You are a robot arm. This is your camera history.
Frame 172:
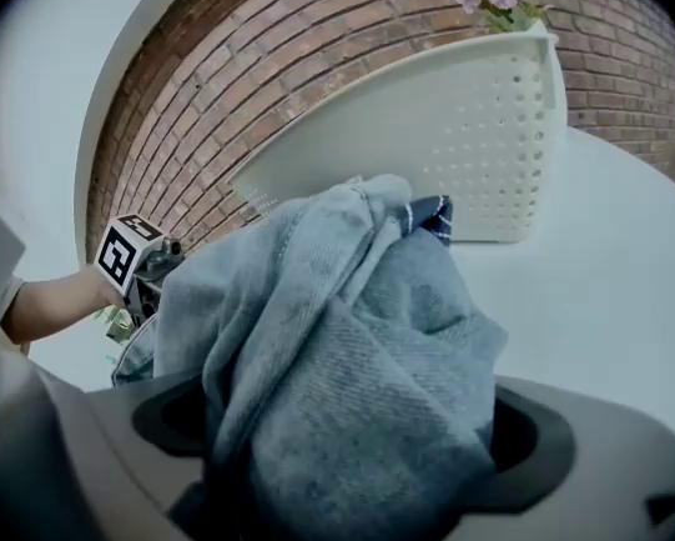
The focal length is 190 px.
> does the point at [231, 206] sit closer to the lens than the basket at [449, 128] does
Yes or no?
No
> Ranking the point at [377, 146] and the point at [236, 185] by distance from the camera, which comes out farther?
The point at [236, 185]
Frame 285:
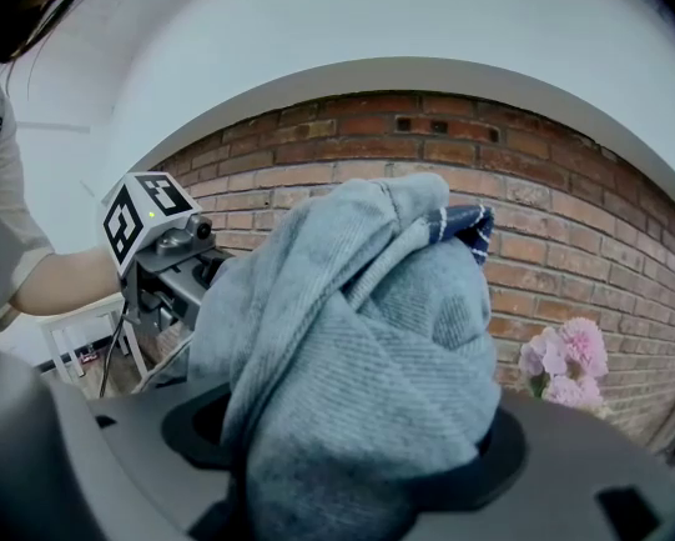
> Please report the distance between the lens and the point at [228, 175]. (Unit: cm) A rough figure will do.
Approx. 52 centimetres
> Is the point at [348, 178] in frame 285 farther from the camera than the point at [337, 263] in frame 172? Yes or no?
Yes
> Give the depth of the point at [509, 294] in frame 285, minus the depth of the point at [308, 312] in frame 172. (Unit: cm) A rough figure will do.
25 centimetres
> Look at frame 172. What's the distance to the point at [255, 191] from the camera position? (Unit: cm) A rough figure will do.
Approx. 22 centimetres
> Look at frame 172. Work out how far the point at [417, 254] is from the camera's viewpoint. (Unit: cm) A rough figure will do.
Approx. 8 centimetres
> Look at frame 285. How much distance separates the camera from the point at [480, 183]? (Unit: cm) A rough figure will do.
Approx. 31 centimetres
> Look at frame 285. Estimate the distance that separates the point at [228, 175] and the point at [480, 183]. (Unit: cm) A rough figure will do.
Approx. 67 centimetres
